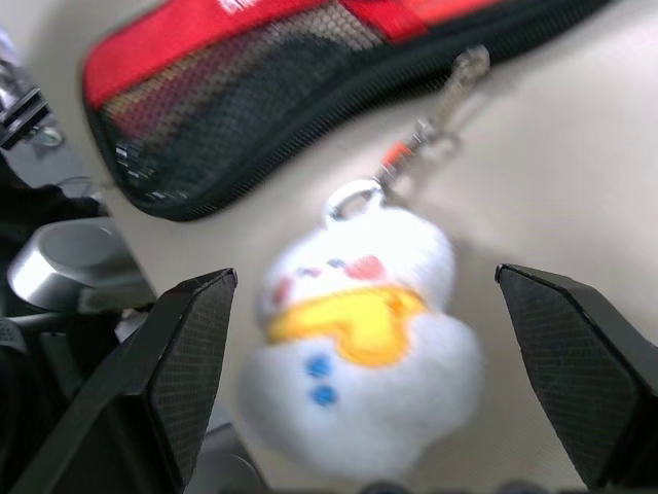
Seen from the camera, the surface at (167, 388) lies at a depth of 6.3 cm.
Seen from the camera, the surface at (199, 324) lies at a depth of 7.8 cm.
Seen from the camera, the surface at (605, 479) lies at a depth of 6.5 cm.
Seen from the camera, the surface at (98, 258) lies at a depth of 35.7 cm.
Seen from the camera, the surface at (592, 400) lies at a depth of 6.8 cm.
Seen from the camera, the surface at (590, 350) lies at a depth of 6.9 cm.
